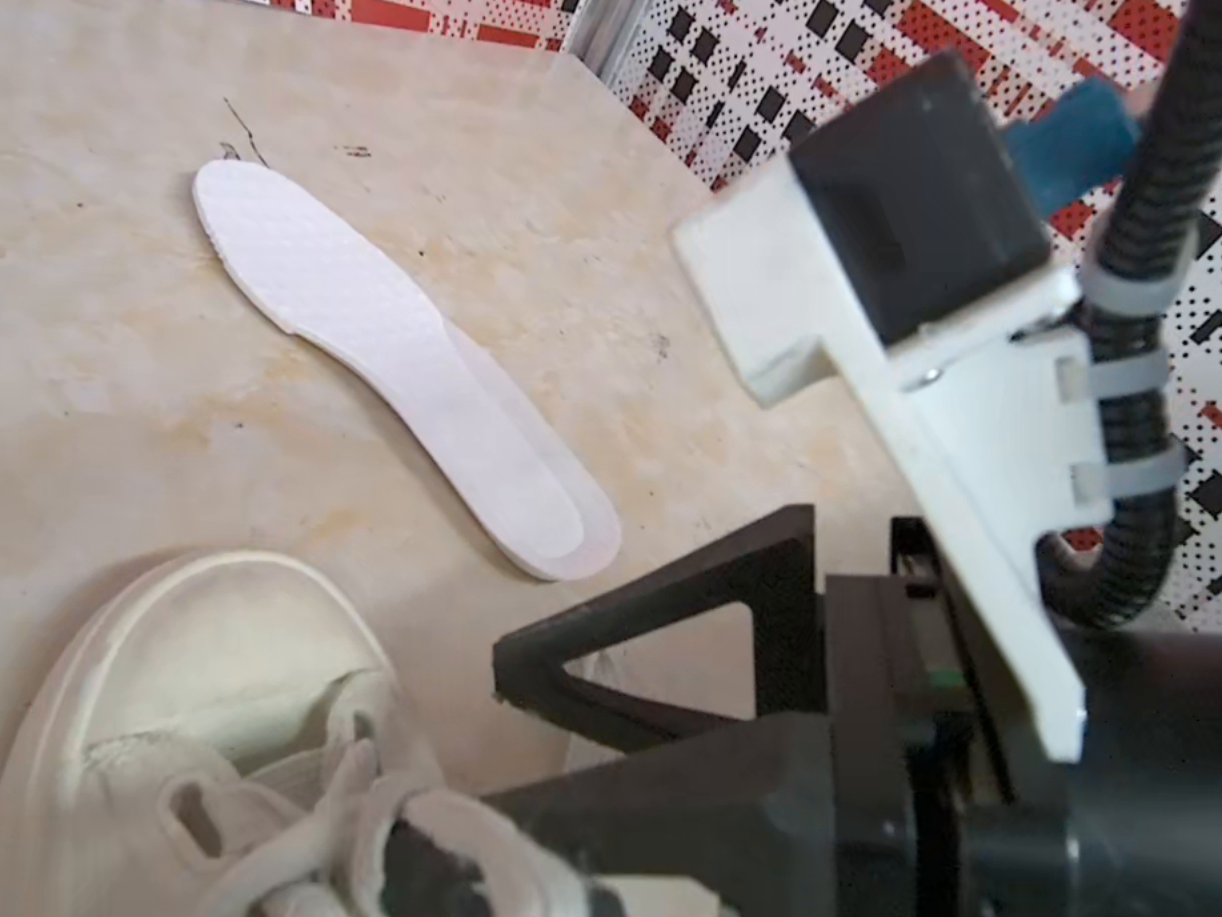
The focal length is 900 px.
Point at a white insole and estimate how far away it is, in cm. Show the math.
Position in the image: (312, 273)
Edges: (207, 165), (607, 563)
Size in pixels = √((607 - 207)² + (563 - 165)²) = 564 px
Actual size ≈ 23.9 cm
Depth = focal length · actual size / size in pixels = 900 · 23.9 / 564 = 38.1 cm
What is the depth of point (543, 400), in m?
0.414
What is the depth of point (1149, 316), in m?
0.119
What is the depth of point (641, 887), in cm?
27.1
